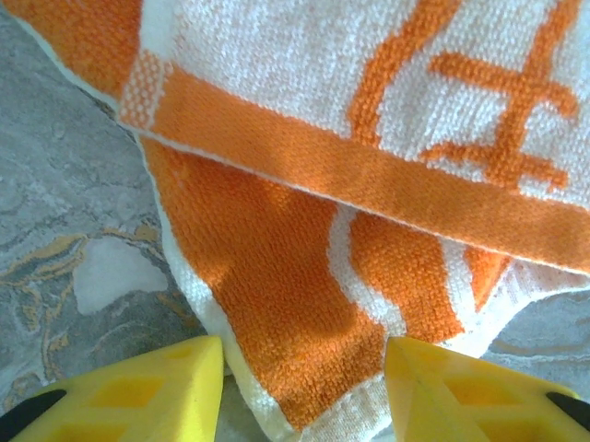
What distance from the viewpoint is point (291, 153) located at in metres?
0.08

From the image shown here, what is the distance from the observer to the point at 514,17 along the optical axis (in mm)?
76

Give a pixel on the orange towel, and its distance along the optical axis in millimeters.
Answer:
[303,276], 93 millimeters

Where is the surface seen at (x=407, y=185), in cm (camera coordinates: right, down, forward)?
(2.5, -0.8, 8.5)

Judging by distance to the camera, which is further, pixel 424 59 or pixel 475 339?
pixel 475 339

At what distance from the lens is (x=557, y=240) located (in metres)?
0.09

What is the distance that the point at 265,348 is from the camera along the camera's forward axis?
0.295ft

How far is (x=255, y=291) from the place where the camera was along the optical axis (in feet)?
0.30

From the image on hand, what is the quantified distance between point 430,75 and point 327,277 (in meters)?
0.05

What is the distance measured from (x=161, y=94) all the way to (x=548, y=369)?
14.1 centimetres

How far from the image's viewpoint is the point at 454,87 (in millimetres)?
78

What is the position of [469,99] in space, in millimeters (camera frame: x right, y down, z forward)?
(37, -27, 78)

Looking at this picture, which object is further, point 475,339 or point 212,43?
point 475,339

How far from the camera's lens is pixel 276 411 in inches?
3.63

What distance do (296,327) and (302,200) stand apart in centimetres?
3.2

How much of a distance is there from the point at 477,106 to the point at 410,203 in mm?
26

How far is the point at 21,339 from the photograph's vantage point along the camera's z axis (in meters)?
0.09
